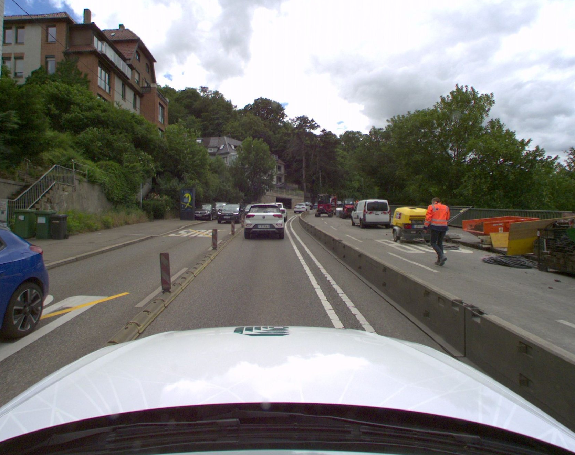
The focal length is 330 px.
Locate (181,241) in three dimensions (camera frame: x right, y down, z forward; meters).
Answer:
(-4.35, 0.53, 13.23)

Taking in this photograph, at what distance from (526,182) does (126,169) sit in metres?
25.7

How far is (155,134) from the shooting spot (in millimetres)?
31315

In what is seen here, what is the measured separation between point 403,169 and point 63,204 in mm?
23477

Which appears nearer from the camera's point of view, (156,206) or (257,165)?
(156,206)

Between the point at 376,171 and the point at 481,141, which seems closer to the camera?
the point at 481,141

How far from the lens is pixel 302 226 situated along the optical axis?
21.6 meters

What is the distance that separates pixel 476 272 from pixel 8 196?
58.7ft

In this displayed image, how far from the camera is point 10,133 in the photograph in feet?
41.8

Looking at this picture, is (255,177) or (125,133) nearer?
(125,133)

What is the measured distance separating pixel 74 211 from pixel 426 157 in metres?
24.8

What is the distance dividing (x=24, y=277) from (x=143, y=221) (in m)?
19.6

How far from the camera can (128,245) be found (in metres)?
11.6

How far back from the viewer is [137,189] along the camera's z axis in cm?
2336

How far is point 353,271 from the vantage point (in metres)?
7.70

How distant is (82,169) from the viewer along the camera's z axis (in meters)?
18.3

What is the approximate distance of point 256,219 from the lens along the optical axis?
1391 cm

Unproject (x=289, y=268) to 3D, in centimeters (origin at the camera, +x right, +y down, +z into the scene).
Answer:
(-1, 93, 792)

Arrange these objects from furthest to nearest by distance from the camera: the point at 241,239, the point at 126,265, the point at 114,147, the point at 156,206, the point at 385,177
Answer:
the point at 385,177 → the point at 156,206 → the point at 114,147 → the point at 241,239 → the point at 126,265

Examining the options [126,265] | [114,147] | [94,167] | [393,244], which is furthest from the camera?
[114,147]

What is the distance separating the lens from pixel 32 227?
4.11 m

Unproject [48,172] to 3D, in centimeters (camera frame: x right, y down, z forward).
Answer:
(-1336, -296, 1718)

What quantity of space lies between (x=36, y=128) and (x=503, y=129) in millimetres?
26851
